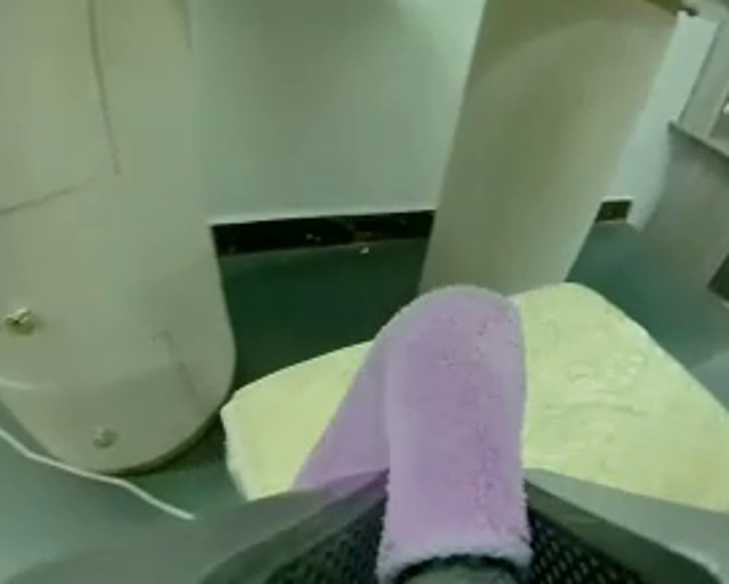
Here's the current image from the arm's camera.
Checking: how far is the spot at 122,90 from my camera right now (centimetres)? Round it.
32 centimeters

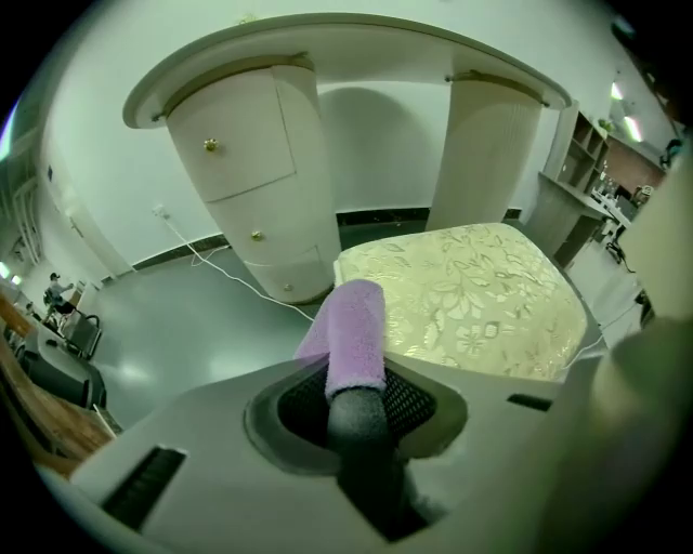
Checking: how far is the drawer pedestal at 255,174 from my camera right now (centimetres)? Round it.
27 centimeters

